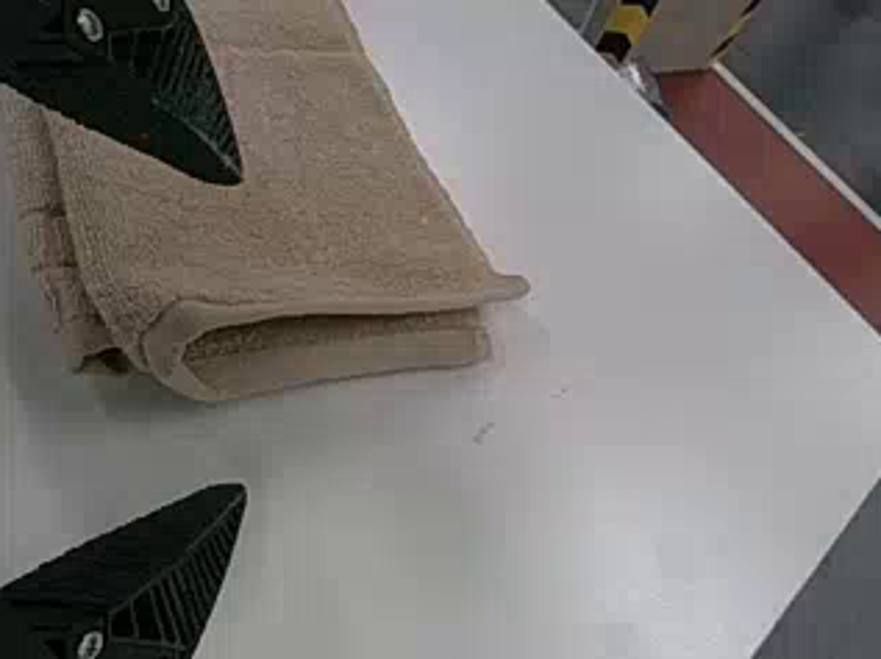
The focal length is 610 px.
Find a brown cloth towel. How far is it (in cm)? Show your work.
Position in the image: (293, 279)
Opposite edges: (20, 233), (426, 168)
Span in the image = √((426 - 20)² + (233 - 168)²) = 411 px
Physical span ≈ 18.9 cm
Distance from the camera = focal length × physical span / span in the image = 610 × 18.9 / 411 = 28.1 cm
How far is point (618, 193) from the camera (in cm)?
40.7
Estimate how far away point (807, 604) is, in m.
1.30
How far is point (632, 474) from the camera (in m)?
0.28
